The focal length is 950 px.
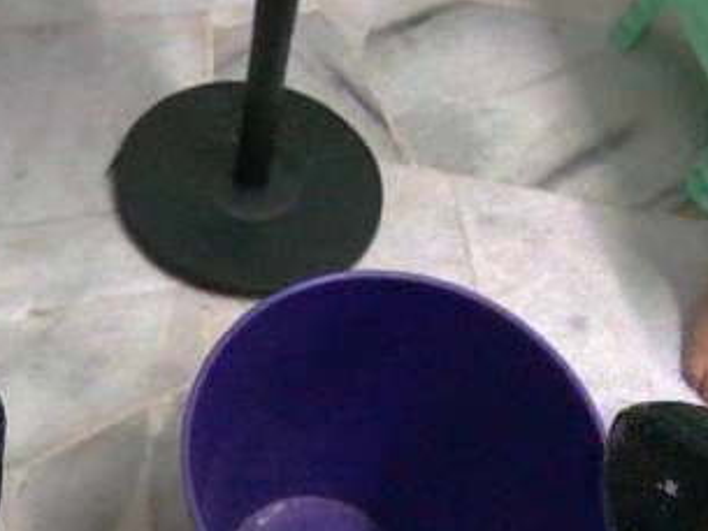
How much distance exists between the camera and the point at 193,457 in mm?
553

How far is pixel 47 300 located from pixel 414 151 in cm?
44.5

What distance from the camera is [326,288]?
61.7 centimetres

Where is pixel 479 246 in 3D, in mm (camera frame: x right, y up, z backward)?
(131, 16, -1038)

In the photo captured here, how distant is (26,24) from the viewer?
1.07 meters

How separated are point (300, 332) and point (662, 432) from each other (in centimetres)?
55.4

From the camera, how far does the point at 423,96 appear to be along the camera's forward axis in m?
1.14

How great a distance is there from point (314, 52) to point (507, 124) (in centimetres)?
24.1

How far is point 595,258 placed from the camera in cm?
106.8

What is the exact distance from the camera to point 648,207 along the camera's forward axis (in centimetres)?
112.9

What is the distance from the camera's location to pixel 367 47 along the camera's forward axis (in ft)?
3.83

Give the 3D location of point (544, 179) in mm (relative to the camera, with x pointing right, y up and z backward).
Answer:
(212, 93, -1116)

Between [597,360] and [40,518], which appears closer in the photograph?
[40,518]

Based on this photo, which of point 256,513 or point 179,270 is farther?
point 179,270

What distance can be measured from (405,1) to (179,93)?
0.35 meters

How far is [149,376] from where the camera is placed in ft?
2.85

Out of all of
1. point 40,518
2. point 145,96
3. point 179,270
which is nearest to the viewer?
point 40,518

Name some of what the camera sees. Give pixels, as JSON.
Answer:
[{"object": "purple bin", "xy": [395, 476]}]
